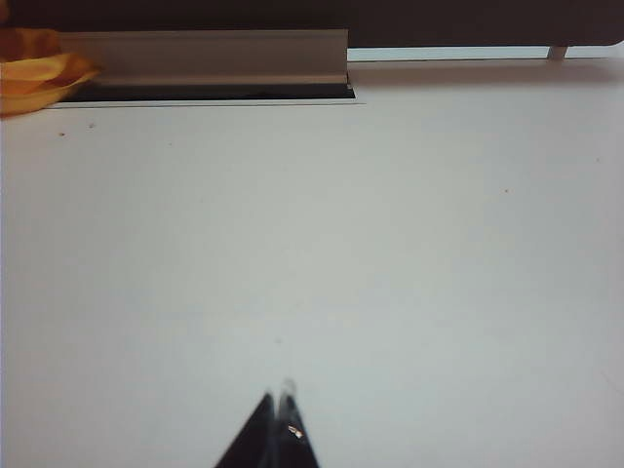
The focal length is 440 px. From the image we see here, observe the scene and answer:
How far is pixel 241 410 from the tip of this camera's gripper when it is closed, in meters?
0.134

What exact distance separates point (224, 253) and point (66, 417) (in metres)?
0.135

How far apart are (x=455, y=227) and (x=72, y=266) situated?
272mm

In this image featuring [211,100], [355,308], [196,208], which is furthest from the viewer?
[211,100]

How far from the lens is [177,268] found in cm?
29.8

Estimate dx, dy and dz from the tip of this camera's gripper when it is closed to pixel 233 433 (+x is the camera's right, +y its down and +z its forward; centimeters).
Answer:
(-3.1, 5.5, 11.3)

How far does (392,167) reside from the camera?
0.407 meters

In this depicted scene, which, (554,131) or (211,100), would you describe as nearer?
(554,131)

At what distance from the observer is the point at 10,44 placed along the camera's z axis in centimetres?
53.9

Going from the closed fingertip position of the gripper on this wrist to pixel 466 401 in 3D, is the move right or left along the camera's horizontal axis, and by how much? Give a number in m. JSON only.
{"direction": "right", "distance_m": 0.082}

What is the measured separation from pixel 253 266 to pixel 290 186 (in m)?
0.104

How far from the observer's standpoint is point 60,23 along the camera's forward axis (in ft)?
1.854

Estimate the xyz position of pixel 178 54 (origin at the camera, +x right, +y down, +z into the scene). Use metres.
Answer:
(-0.185, -0.237, 0.582)

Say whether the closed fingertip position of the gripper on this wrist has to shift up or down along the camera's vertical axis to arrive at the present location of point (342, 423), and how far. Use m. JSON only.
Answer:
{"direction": "down", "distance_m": 0.052}

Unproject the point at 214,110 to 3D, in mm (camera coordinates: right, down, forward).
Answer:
(-122, -143, 509)

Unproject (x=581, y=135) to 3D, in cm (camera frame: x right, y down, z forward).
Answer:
(27.0, -10.4, 46.1)

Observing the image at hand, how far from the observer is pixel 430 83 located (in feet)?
1.911

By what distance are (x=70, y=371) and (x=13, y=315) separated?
0.065 metres

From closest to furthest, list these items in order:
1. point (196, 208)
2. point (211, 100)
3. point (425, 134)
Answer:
point (196, 208) < point (425, 134) < point (211, 100)

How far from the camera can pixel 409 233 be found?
32.9cm

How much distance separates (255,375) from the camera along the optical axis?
0.232 m

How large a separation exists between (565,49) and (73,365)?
73.3cm

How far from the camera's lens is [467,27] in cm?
61.5

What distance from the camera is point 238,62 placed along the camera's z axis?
0.592 m

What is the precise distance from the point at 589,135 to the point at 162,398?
46.8cm

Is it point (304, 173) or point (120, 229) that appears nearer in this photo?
point (120, 229)
